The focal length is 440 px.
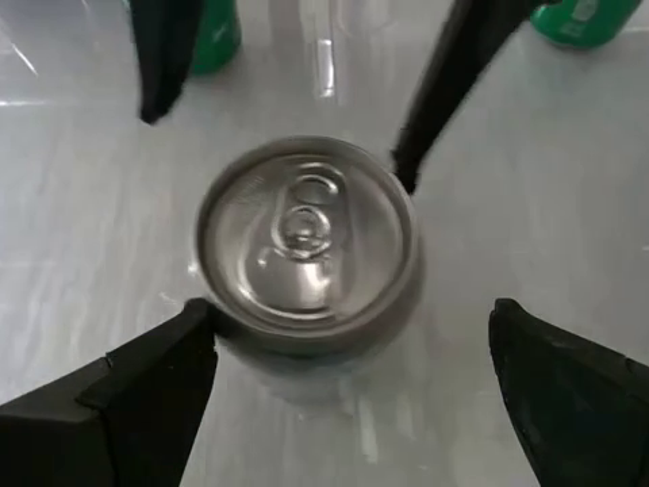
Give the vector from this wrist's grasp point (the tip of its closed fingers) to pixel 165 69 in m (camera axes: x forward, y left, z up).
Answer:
(0.006, 0.050, 0.066)

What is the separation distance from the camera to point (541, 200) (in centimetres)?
25.1

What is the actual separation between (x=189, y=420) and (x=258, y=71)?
0.25 metres

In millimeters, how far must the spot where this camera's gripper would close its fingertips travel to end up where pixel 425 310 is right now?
124

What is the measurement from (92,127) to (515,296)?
0.876 feet

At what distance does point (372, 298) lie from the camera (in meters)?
0.10

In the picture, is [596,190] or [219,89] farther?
[219,89]

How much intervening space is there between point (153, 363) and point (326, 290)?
4.1 centimetres

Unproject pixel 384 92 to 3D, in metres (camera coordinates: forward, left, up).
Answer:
(0.282, -0.038, 0.097)

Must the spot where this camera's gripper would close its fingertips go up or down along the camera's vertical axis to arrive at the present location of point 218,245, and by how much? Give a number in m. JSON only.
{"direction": "up", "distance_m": 0.020}

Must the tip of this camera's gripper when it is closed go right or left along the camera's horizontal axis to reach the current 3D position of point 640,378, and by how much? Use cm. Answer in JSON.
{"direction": "right", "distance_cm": 4.1}

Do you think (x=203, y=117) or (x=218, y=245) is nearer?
(x=218, y=245)

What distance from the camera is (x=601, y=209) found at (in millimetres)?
249

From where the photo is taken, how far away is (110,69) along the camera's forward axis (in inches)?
11.41

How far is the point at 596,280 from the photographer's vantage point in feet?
0.76

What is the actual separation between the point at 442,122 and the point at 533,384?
2.52 inches

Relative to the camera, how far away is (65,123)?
27.1 centimetres

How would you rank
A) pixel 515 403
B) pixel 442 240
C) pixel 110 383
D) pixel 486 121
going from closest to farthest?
1. pixel 110 383
2. pixel 515 403
3. pixel 442 240
4. pixel 486 121

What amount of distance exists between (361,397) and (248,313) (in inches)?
5.07

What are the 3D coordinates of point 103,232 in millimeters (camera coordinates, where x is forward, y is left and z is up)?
(241, 124, 6)

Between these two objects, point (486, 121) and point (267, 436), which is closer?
point (267, 436)

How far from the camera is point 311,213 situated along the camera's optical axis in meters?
0.11

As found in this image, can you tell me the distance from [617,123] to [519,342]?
0.25 m

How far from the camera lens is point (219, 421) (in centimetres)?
20.2

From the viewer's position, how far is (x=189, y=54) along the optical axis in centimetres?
12.6

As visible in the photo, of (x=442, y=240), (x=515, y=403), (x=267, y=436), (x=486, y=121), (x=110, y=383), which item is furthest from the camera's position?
(x=486, y=121)

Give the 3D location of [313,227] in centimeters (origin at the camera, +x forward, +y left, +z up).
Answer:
(10.5, 0.3, 0.4)
